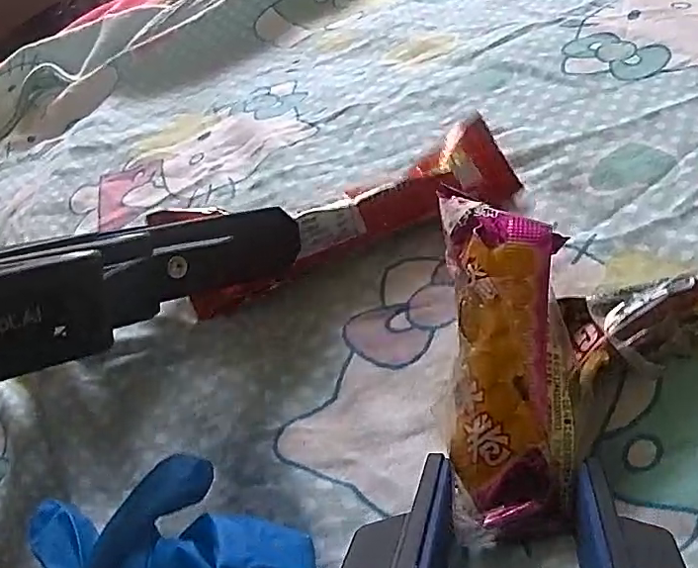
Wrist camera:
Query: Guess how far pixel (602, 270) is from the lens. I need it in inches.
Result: About 5.8 inches.
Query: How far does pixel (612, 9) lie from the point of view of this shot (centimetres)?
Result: About 23.7 centimetres.
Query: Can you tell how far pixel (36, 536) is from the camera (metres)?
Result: About 0.133 metres.
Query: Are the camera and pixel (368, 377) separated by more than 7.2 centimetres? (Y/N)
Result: Y.
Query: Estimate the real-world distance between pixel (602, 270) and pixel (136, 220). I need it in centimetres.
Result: About 18.5 centimetres.
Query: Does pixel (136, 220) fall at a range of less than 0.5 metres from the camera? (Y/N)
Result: Y.
